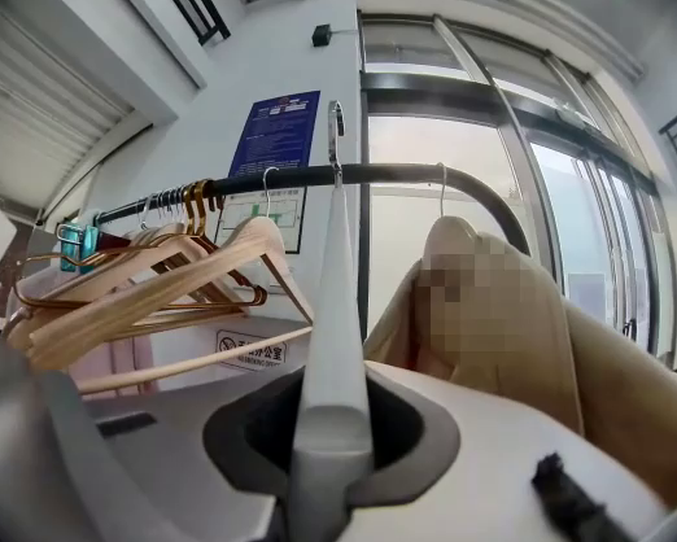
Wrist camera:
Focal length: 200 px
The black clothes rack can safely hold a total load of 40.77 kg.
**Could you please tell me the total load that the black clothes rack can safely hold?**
The black clothes rack can safely hold a total load of 40.77 kg.

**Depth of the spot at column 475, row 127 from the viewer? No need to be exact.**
937 mm

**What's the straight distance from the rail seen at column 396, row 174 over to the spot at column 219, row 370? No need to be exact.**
716 mm

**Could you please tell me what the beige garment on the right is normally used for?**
Wearing as clothing

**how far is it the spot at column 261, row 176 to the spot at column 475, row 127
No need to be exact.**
1461 mm

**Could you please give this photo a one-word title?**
Hangers

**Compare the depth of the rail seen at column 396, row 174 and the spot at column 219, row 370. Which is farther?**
the spot at column 219, row 370

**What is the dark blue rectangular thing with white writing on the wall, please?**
A poster or notice board

